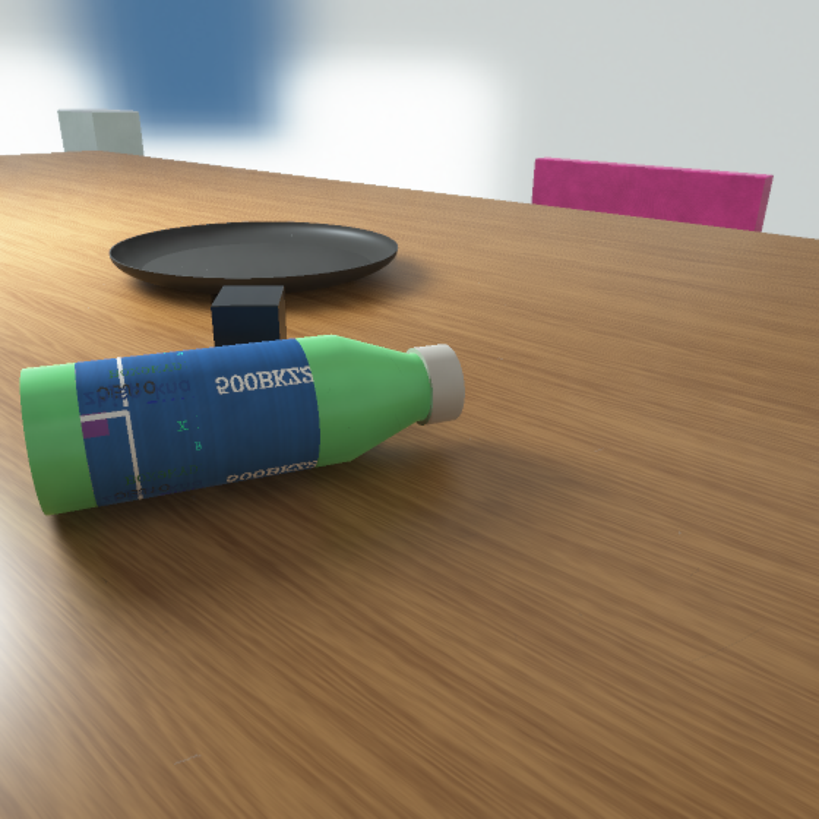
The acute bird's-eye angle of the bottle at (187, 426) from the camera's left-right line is 23°.
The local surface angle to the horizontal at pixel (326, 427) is 89°.
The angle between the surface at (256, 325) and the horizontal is 90°.
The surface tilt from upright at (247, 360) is 70°.
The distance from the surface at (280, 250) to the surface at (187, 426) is 39 cm.
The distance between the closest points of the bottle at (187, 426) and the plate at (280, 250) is 18 cm.
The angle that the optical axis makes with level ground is 24°.
